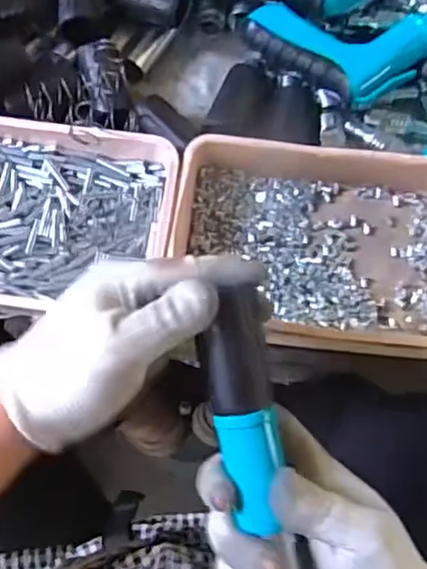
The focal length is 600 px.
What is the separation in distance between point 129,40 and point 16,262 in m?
0.207

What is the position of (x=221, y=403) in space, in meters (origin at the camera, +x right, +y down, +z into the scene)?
(0.003, 0.058, 0.299)

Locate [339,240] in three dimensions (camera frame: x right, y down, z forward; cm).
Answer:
(9.3, -3.3, 45.5)

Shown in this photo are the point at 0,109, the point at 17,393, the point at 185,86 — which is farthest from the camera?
the point at 185,86

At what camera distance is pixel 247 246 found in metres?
0.449

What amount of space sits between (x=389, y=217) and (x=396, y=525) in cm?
23.7

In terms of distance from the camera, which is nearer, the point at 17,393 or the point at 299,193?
the point at 17,393

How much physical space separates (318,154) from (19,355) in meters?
0.266

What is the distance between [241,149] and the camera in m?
0.441

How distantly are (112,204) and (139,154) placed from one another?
4.4 cm

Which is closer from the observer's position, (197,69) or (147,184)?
(147,184)

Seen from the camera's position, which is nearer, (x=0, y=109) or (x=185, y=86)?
(x=0, y=109)

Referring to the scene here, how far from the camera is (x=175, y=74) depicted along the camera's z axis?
499 mm

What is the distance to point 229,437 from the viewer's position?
30.6 centimetres

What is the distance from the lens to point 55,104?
0.439 metres

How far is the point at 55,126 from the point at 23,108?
27 mm

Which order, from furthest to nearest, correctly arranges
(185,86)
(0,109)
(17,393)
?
1. (185,86)
2. (0,109)
3. (17,393)

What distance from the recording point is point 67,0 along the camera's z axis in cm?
44.9

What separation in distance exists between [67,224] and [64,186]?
31 mm

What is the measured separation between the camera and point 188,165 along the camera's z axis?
428 mm

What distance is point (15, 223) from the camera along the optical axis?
17.18 inches

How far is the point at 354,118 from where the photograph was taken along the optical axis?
0.480 metres

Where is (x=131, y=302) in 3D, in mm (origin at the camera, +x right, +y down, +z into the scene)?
(-41, 8, 296)
